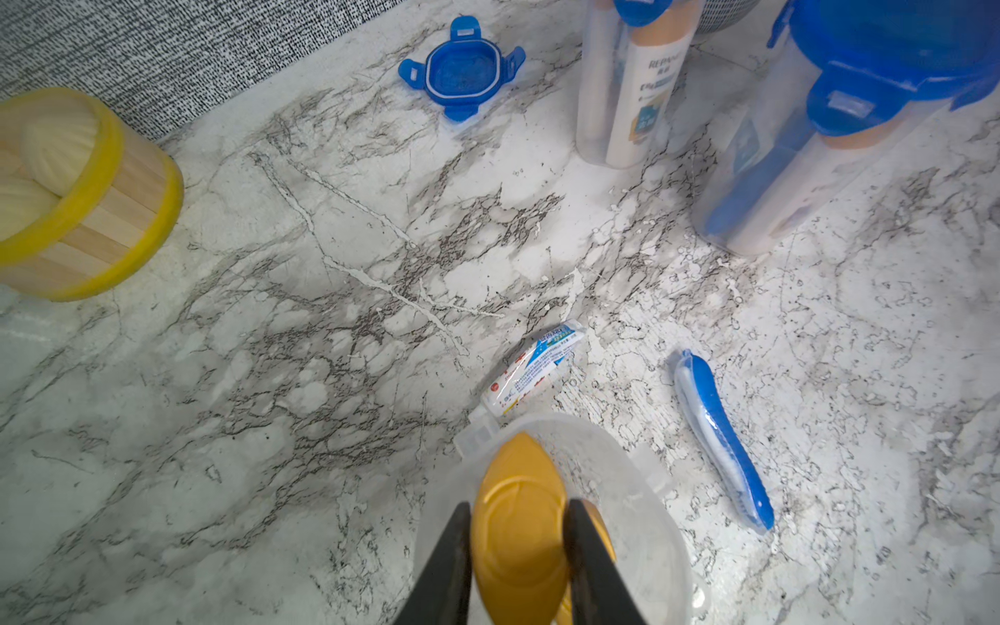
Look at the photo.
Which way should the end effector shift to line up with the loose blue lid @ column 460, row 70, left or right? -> Left.
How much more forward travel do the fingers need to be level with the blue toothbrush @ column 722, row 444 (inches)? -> 3.9 inches.
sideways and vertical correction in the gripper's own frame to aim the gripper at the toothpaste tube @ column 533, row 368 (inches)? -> Right: 0.6 inches, down: 2.1 inches.
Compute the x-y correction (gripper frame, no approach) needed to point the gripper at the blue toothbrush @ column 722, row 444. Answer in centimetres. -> Right: 13.2 centimetres, down: 7.7 centimetres.
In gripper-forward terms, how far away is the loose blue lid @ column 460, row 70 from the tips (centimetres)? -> 35.2 centimetres.
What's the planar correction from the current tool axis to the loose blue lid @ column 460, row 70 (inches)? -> Left: 2.0 inches, up: 5.4 inches.
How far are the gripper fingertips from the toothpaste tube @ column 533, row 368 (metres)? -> 0.152 metres.
